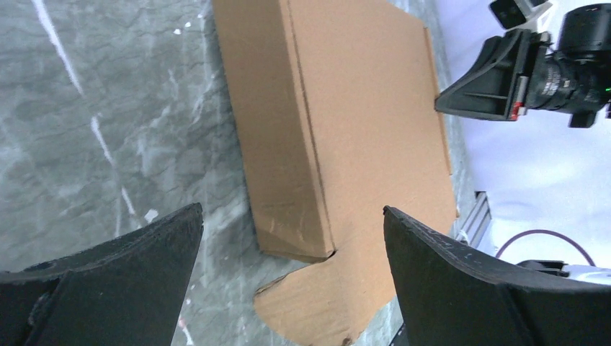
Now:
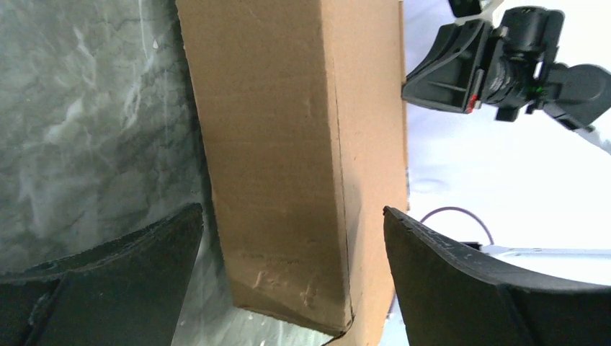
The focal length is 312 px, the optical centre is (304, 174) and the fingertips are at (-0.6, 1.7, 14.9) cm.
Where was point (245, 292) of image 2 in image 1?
[266, 238]
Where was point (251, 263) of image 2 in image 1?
[267, 214]
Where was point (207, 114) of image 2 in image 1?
[240, 121]
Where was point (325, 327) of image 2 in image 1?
[314, 256]
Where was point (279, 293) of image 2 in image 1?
[285, 233]
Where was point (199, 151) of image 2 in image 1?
[241, 142]
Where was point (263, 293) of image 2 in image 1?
[276, 235]
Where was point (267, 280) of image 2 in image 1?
[277, 224]
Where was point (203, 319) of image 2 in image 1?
[242, 261]
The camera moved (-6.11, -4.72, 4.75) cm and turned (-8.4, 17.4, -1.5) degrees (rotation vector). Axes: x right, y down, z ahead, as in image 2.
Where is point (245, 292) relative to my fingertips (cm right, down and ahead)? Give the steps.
Match in image 1: (266, 238)
Lens distortion: small
With the camera's turn undone = (266, 238) rotated by (8.4, -17.4, 1.5) degrees = (163, 192)
Shift in y = 192 − 292 = -100 px
Pixels from centre = 192 − 174 = 18 px
Depth = (focal length × move down − pixels from centre × move ahead) / shift = (312 × (-4.72) − 18 × 4.75) / (-100) = (-1472.64 − 85.5) / (-100) = -1558.14 / (-100) = 15.6 cm
Right of the camera = (x − centre x) × depth / focal length = (245 − 304) × 15.6 / 312 = -2.9 cm
Down from the camera = (y − centre y) × depth / focal length = (292 − 174) × 15.6 / 312 = 5.9 cm
From the fingertips = (right, down, depth) − fingertips = (-2.9, 5.9, 15.6) − (-0.6, 1.7, 14.9) = (-2.3, 4.2, 0.7) cm
Would closing now pinch that exact spot? no
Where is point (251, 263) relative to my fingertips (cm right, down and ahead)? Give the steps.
Match in image 1: (267, 214)
Lens distortion: small
With the camera's turn undone = (267, 214) rotated by (8.4, -17.4, 1.5) degrees = (164, 167)
Shift in y = 167 − 263 = -96 px
Pixels from centre = 167 − 174 = -7 px
Depth = (focal length × move down − pixels from centre × move ahead) / shift = (312 × (-4.72) − (-7) × 4.75) / (-96) = (-1472.64 − (-33.25)) / (-96) = -1439.39 / (-96) = 15.0 cm
Right of the camera = (x − centre x) × depth / focal length = (251 − 304) × 15.0 / 312 = -2.5 cm
Down from the camera = (y − centre y) × depth / focal length = (263 − 174) × 15.0 / 312 = 4.3 cm
From the fingertips = (right, down, depth) − fingertips = (-2.5, 4.3, 15.0) − (-0.6, 1.7, 14.9) = (-1.9, 2.6, 0.1) cm
Would closing now pinch that exact spot? maybe
